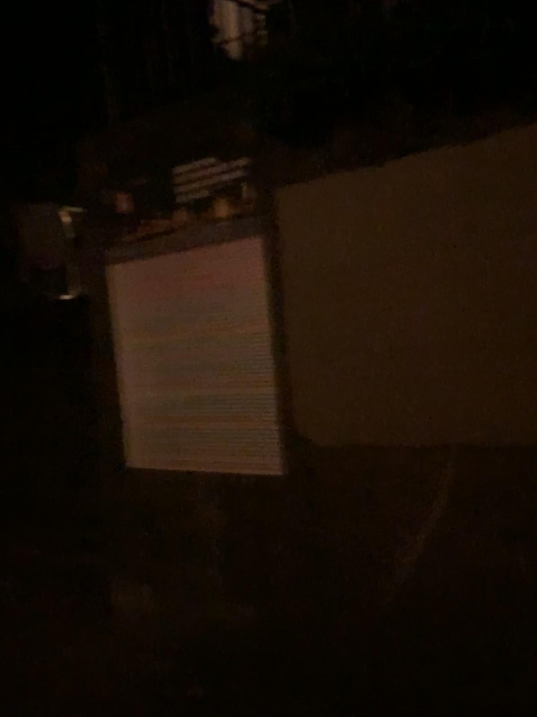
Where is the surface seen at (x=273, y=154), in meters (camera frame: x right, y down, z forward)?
(0.02, -0.73, 2.61)

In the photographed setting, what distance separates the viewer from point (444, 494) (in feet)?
7.60

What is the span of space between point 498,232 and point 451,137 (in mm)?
334

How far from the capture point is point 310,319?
2.58 m

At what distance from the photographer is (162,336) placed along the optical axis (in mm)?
3004

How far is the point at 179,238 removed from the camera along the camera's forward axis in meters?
2.91

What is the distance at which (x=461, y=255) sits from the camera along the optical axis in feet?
7.31

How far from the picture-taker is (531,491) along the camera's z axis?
2.15 meters

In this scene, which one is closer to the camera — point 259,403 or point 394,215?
point 394,215

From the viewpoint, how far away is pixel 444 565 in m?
2.34

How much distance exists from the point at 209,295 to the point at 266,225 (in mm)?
378

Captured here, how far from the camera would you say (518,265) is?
212 cm

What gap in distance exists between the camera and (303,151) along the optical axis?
253 centimetres

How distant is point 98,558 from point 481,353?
2.09 metres

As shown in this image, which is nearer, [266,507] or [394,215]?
[394,215]

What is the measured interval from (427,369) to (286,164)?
89 cm

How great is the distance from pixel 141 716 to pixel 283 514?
938mm

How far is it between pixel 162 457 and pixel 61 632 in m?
1.20

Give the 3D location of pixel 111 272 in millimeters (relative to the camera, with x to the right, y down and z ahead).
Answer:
(-679, -373, 3149)

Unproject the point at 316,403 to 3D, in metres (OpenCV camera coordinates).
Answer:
(0.17, 0.16, 2.59)
